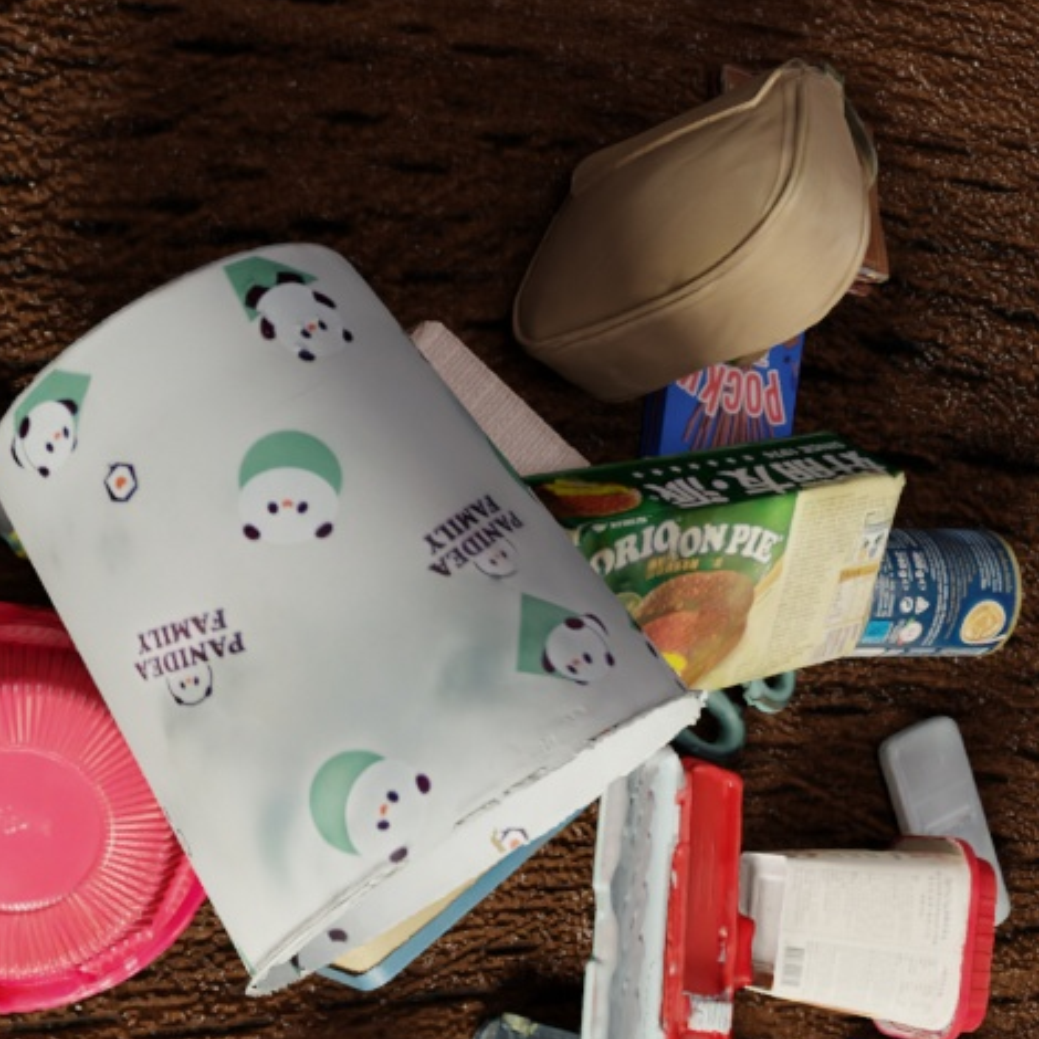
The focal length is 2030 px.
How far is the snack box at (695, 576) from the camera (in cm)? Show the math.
Endpoints: (559, 523), (898, 475)
Physical size ≈ 17.6 cm
Size in the image = sqrt((898 - 559)^2 + (523 - 475)^2) = 342 px
Distance = focal length * physical size / size in the image = 2030 * 17.6 / 342 = 104.5 cm
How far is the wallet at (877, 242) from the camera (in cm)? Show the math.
Endpoints: (737, 65), (882, 284)
Physical size ≈ 14.9 cm
Size in the image = sqrt((882 - 737)^2 + (284 - 65)^2) = 263 px
Distance = focal length * physical size / size in the image = 2030 * 14.9 / 263 = 115.0 cm
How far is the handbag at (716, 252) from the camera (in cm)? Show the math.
Endpoints: (512, 329), (877, 160)
Physical size ≈ 20.6 cm
Size in the image = sqrt((877 - 512)^2 + (329 - 160)^2) = 402 px
Distance = focal length * physical size / size in the image = 2030 * 20.6 / 402 = 104.0 cm
